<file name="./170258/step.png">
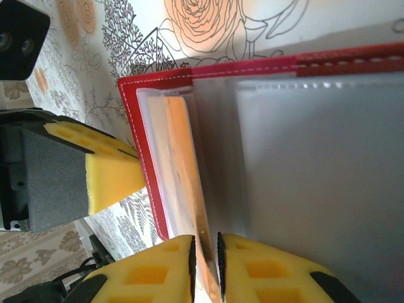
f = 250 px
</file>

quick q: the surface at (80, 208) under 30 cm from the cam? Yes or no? yes
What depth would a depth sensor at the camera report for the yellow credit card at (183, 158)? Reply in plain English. Relative to the camera, the yellow credit card at (183, 158) sits at a depth of 8.4 cm.
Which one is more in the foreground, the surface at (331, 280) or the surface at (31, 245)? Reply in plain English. Looking at the surface at (331, 280) and the surface at (31, 245), the camera sits closer to the surface at (331, 280).
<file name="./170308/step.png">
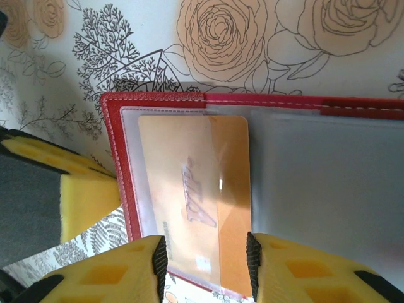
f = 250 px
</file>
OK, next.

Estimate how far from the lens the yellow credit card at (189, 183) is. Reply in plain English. The depth of the yellow credit card at (189, 183) is 11.1 cm.
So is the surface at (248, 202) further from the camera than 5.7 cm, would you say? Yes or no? yes
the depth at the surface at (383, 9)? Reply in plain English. From the lens, the surface at (383, 9) is about 6.7 cm away.
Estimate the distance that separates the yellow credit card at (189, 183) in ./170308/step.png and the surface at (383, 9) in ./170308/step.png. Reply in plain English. Going straight from the yellow credit card at (189, 183) in ./170308/step.png to the surface at (383, 9) in ./170308/step.png covers 8.9 cm.
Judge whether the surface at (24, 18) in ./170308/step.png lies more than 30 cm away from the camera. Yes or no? no
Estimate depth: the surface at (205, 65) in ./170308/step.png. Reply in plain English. Judging by eye, the surface at (205, 65) in ./170308/step.png is 9.9 cm from the camera.
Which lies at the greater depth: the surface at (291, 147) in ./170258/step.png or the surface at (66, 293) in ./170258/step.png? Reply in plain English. Of the surface at (291, 147) in ./170258/step.png and the surface at (66, 293) in ./170258/step.png, the one sitting further away is the surface at (66, 293) in ./170258/step.png.
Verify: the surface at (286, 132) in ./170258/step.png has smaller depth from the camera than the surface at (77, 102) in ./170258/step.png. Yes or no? yes
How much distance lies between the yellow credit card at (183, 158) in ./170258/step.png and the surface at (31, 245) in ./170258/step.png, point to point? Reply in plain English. Between the yellow credit card at (183, 158) in ./170258/step.png and the surface at (31, 245) in ./170258/step.png, the distance is 70.9 cm.
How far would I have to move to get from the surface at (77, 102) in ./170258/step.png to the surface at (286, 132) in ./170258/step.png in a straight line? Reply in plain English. From the surface at (77, 102) in ./170258/step.png to the surface at (286, 132) in ./170258/step.png it is 22.3 cm.
